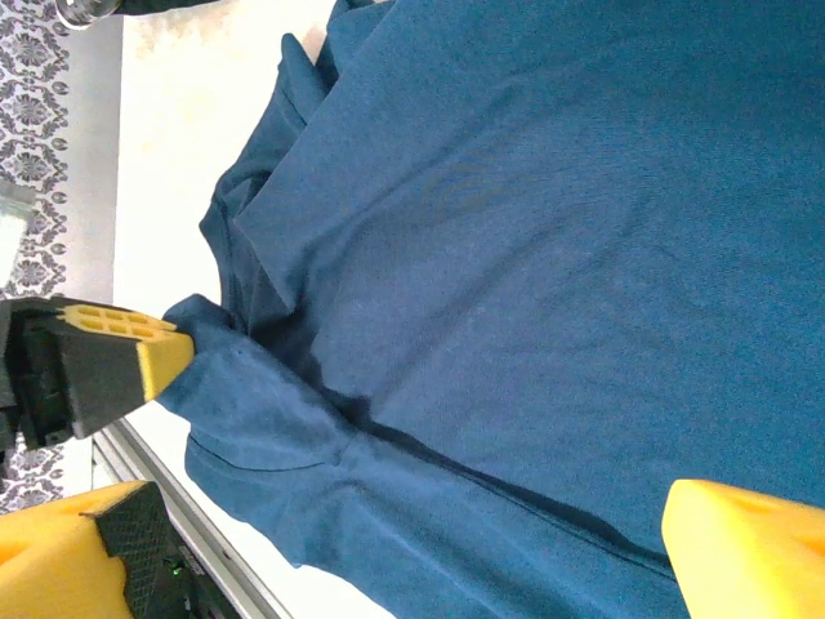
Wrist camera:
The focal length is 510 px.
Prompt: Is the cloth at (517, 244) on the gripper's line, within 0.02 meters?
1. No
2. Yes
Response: 1

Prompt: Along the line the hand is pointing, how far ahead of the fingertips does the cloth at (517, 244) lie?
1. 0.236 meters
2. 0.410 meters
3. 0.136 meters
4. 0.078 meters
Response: 3

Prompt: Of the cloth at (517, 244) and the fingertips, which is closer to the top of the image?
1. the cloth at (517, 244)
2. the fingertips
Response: 1

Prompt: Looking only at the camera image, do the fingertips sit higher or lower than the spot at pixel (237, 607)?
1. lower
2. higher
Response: 2

